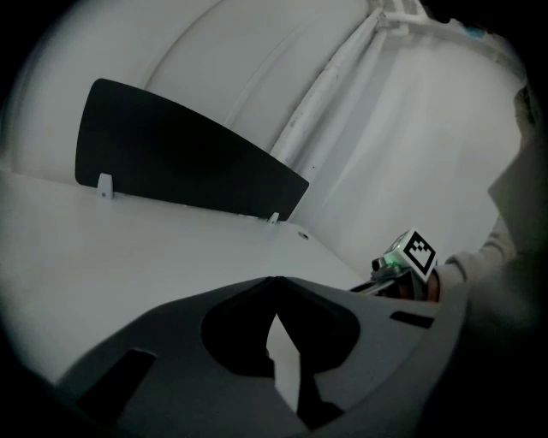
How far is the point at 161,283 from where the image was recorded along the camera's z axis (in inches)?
6.12

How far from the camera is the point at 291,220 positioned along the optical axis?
0.962 meters

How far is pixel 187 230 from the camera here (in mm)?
288

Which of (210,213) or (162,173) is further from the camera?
(210,213)

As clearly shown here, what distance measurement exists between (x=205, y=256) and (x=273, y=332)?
0.674ft

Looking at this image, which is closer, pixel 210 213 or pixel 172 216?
pixel 172 216

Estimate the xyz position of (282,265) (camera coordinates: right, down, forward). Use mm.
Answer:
(28, 148, 380)

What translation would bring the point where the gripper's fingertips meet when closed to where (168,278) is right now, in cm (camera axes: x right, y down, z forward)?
(-18.6, 5.0, 6.0)

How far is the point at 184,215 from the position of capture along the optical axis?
0.326 metres

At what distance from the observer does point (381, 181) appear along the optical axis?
2.050 feet

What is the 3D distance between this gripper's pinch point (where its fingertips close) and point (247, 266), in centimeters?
21.9

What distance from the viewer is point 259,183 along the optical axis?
0.454m

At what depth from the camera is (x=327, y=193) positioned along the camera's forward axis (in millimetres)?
817

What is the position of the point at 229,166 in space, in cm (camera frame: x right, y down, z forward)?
(-13.0, -15.2, 35.7)

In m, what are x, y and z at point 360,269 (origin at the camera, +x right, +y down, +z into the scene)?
(0.518, 0.317, 0.664)

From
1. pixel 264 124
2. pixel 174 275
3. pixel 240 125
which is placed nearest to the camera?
pixel 174 275

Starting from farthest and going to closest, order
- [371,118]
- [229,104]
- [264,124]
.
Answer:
[371,118] → [264,124] → [229,104]

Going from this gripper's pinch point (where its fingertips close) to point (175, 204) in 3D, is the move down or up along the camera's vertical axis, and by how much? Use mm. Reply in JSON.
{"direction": "up", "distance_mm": 91}

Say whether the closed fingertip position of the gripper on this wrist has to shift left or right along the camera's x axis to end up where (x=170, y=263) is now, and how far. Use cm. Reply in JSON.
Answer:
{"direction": "left", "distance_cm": 20.0}

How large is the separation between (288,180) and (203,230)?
0.374 meters

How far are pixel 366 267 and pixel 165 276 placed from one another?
89.4 cm

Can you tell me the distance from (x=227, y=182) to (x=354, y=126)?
0.938 meters

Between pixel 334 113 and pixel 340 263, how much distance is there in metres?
0.832

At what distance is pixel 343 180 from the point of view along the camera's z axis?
0.757 metres

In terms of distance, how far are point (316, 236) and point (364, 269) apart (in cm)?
36.9

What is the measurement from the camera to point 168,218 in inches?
10.95

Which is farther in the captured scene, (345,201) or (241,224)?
(345,201)
